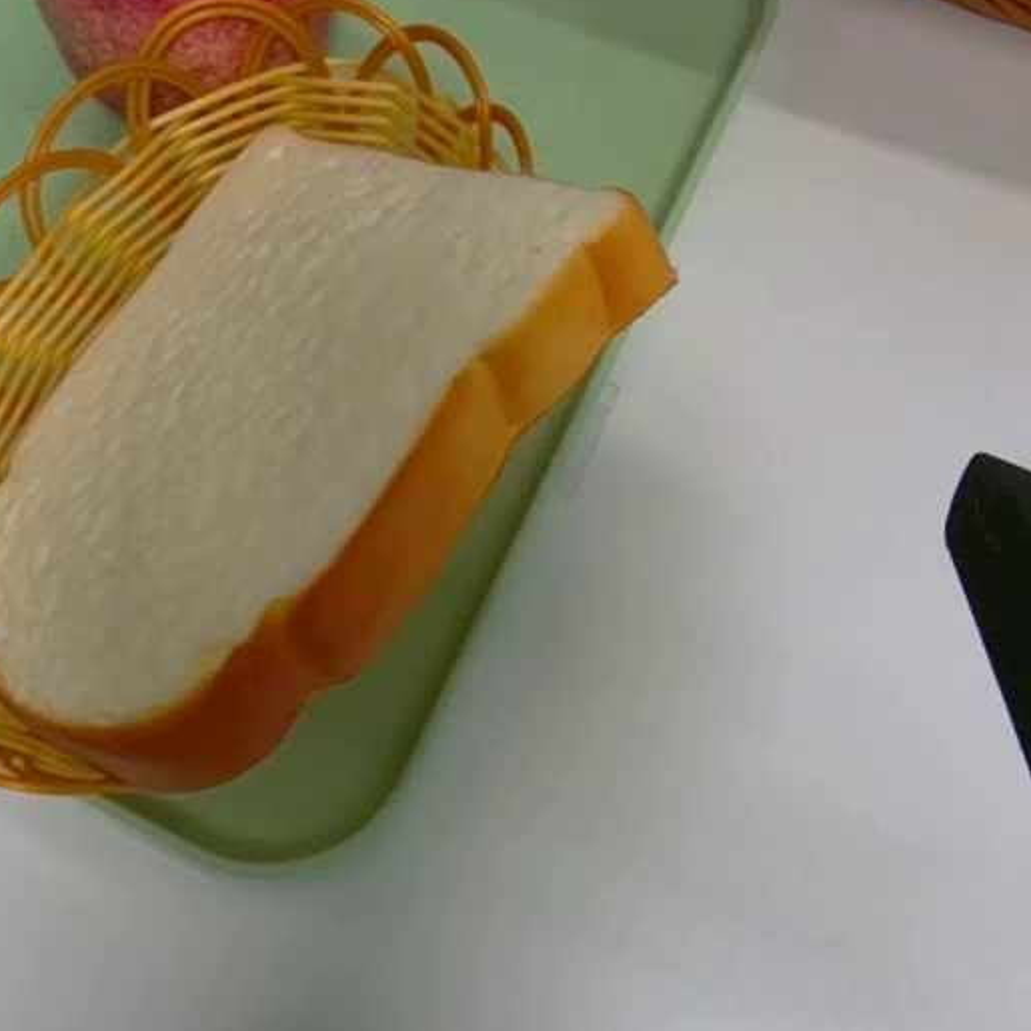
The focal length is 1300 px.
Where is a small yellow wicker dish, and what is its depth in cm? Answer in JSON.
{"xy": [3, 329], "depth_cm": 28.0}
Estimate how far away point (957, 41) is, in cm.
32.0
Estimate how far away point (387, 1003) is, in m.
0.28
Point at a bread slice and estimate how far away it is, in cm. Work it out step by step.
Location: (385, 299)
Endpoints: (42, 738), (491, 174)
Size in pixels = sqrt((491 - 42)**2 + (738 - 174)**2) = 721 px
True size ~ 13.0 cm
Distance from the camera = focal length * true size / size in pixels = 1300 * 13.0 / 721 = 23.4 cm
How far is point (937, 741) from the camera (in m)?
0.28
